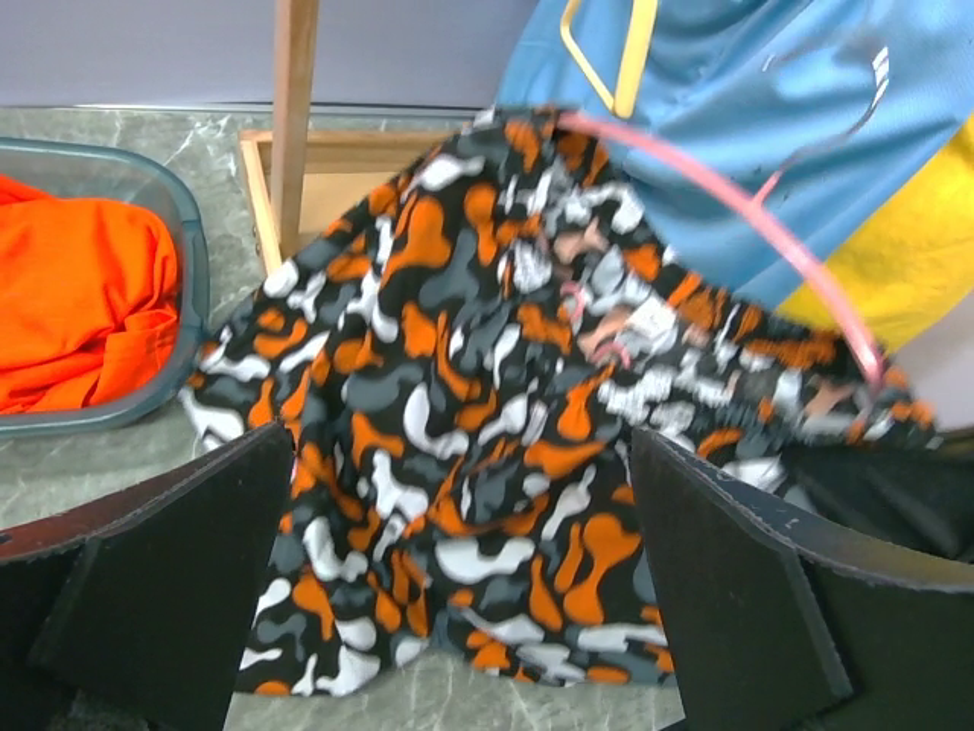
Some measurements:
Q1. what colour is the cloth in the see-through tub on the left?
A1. it's bright orange.

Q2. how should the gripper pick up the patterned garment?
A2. pinch a fold of the fabric gently and lift it slowly so it doesn't snag on anything nearby.

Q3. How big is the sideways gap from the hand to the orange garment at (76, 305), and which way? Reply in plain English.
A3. Seen from the wrist camera, the orange garment at (76, 305) is offset from the fingertips by 294 mm to the left.

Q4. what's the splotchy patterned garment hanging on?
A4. it's hanging on a pink hanger.

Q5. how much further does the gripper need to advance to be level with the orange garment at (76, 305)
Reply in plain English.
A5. The remaining forward travel before the fingers are even with the orange garment at (76, 305) is 223 mm.

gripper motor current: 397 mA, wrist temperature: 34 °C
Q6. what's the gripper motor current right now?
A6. the gripper motor current is 397 mA.

